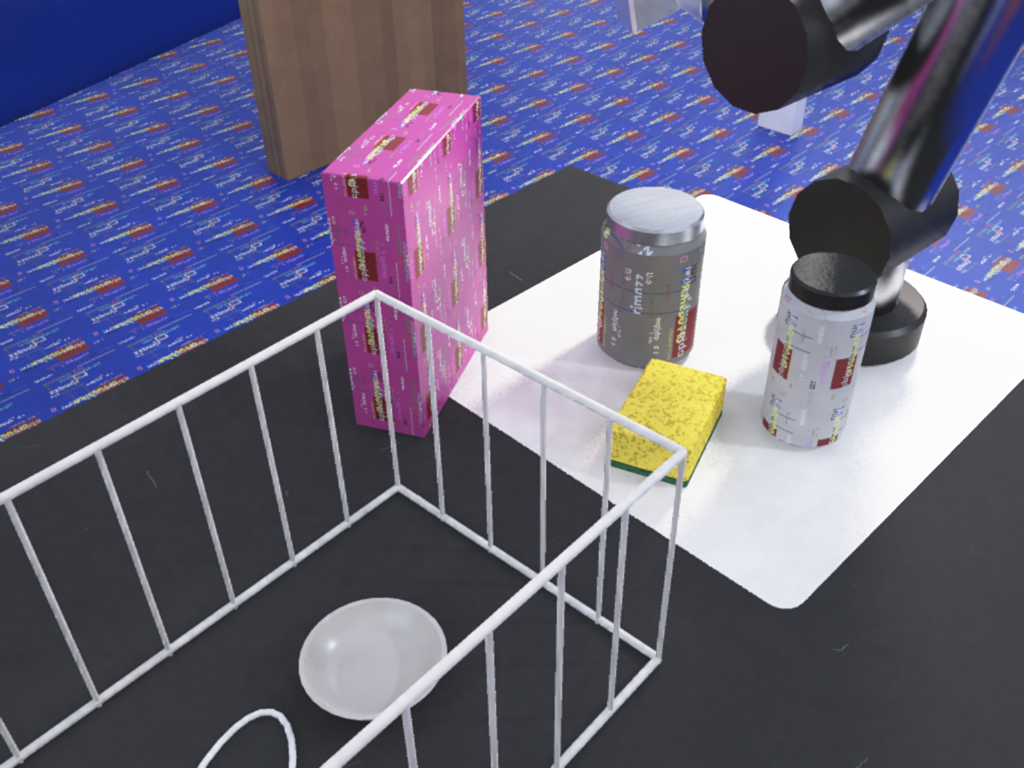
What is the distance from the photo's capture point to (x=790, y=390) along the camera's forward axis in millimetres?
733

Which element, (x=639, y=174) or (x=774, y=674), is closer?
(x=774, y=674)

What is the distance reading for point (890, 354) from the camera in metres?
0.84

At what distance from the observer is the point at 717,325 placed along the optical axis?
898 mm

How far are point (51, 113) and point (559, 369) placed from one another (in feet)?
9.20

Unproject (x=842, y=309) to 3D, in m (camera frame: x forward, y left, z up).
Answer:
(0.682, -0.228, 0.051)

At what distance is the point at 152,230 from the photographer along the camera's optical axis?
2470mm

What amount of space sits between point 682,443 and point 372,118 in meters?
2.29

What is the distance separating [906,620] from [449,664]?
36.2cm

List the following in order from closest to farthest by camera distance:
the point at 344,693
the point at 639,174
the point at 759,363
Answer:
the point at 344,693, the point at 759,363, the point at 639,174

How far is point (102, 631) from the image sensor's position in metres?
0.63

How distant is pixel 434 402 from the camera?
641 millimetres

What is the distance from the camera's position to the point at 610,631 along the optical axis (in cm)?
62.4

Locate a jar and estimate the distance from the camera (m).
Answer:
(650, 275), 0.785 m

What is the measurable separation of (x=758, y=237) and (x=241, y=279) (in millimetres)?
1532

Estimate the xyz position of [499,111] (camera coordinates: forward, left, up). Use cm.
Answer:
(304.5, 3.9, 84.1)

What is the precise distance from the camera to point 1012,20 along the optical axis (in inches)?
25.84

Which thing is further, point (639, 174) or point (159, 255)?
point (639, 174)
